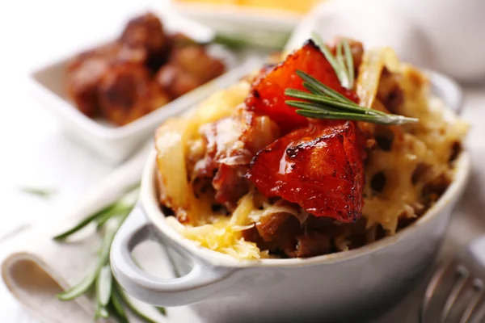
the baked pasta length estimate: 10.2 centimetres
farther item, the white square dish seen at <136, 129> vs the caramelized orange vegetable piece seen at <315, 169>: The white square dish
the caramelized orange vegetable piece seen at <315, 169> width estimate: 3.4 centimetres
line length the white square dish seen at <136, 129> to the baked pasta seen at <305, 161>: 17.4 centimetres
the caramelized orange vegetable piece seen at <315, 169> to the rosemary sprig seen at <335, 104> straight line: 2.7 centimetres
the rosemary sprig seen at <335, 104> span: 4.3 centimetres
